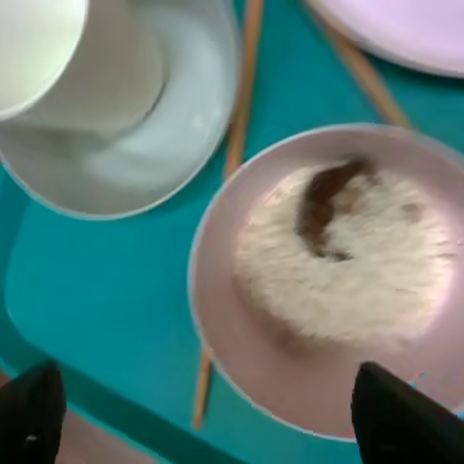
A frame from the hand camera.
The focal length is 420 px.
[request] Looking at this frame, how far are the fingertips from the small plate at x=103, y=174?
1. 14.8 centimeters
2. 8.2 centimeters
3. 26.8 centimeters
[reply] 1
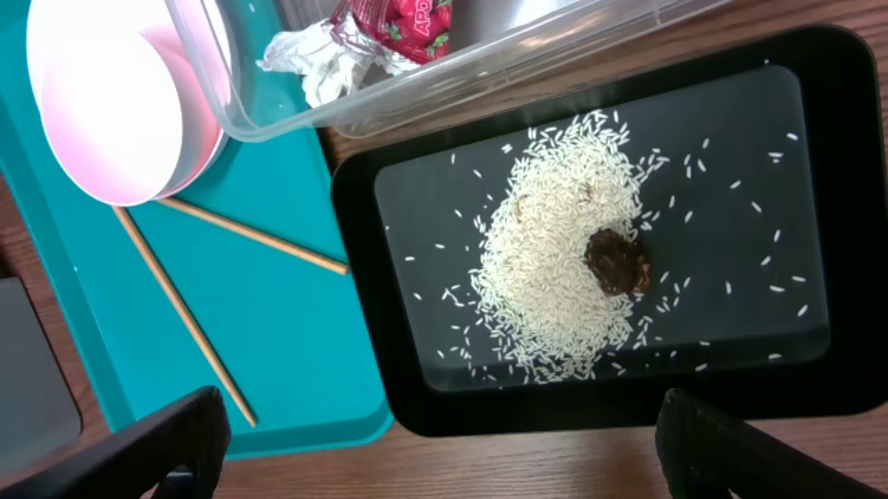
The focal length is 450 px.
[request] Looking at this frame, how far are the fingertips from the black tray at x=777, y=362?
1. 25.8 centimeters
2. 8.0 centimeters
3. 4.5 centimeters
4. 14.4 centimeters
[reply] 1
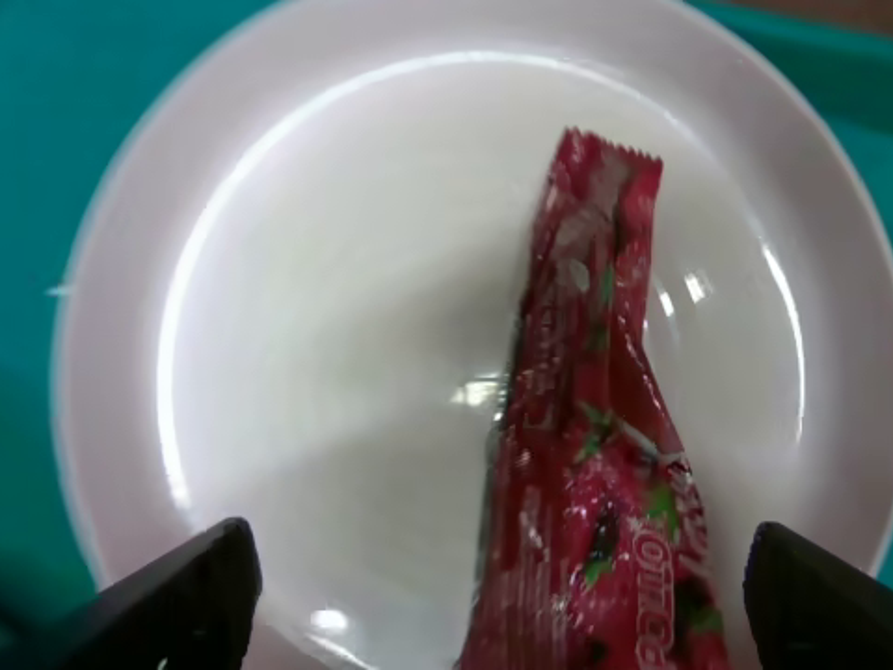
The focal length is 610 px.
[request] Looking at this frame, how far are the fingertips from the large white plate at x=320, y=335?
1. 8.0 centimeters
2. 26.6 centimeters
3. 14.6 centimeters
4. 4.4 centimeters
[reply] 1
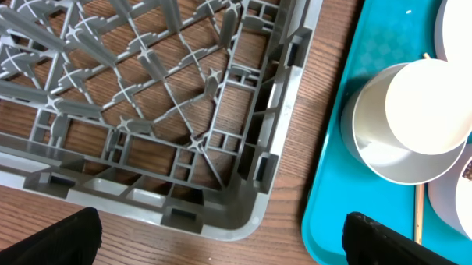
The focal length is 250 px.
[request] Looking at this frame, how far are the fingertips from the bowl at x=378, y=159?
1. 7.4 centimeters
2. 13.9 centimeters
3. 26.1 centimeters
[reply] 3
